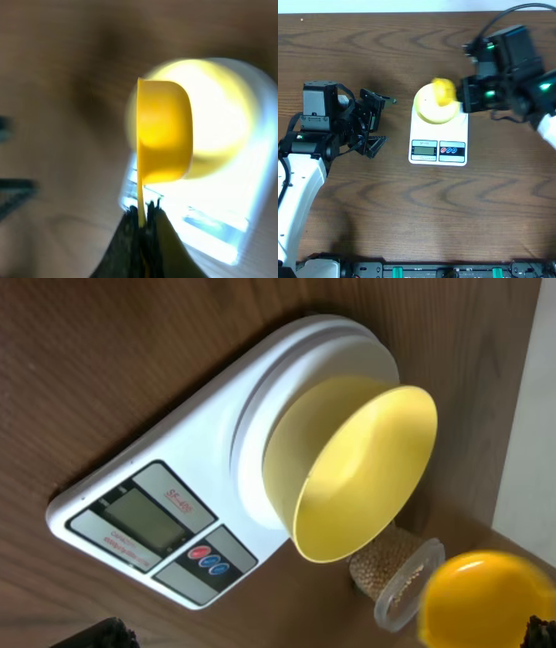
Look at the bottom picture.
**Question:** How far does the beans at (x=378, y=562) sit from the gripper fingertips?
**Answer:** 37.3 centimeters.

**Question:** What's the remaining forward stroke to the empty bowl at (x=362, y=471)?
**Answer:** 20.3 centimeters.

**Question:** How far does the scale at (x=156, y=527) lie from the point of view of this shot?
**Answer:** 23.1 centimeters.

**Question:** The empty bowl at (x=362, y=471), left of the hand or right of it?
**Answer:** Right.

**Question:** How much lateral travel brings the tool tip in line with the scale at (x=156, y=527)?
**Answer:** 10.0 centimeters left.

